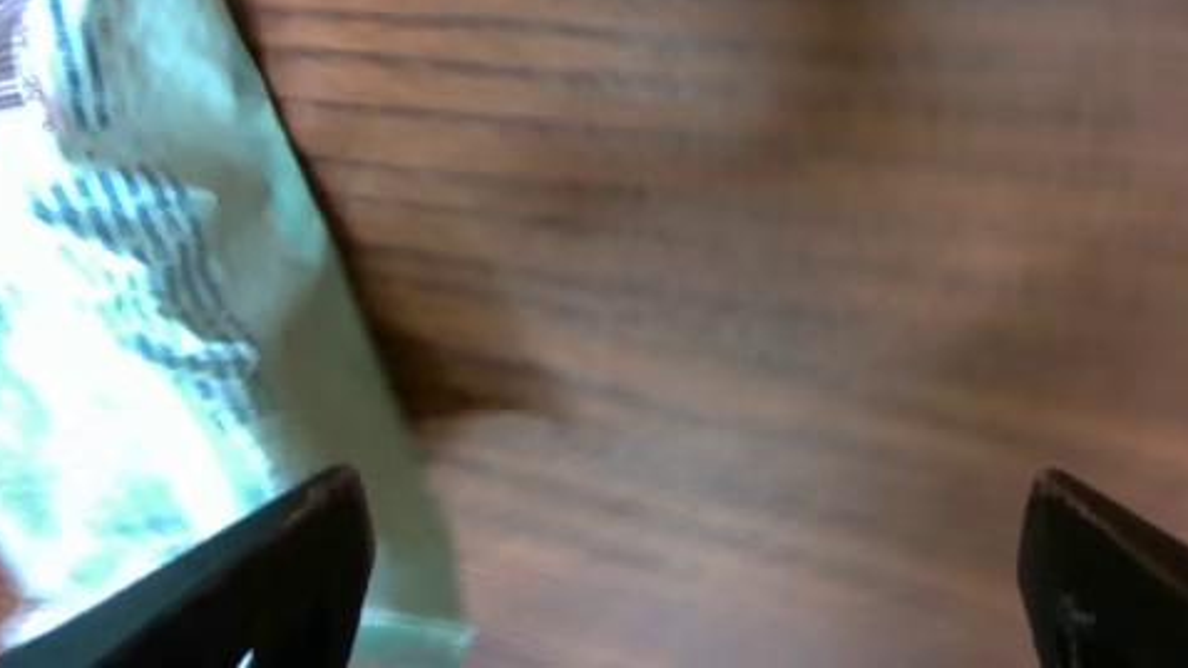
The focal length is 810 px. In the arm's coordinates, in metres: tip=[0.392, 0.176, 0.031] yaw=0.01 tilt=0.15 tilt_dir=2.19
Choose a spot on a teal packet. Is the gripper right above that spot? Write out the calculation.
Teal packet: pixel (142, 366)
Going straight down, the gripper lands at: (711, 364)
Error right in the image ≈ -0.078 m
Error up in the image ≈ 0.008 m
Image right, in the arm's axes = (cos(yaw), sin(yaw)) = (cos(0.01), sin(0.01)) = (1.000, 0.010)
Image up, in the arm's axes = (-sin(yaw), cos(yaw)) = (-0.010, 1.000)
Move = error right × image right + error up × image up = -0.078 × (1.000, 0.010) + 0.008 × (-0.010, 1.000) = (-0.078, 0.007) m
New position = tip + move = (0.392, 0.176) + (-0.078, 0.007) = (0.314, 0.183) m
Distance to move = √((-0.078)² + 0.007²) = 0.078 m
Lined up (within 0.02 m)? 0.078 ≥ 0.02, so no
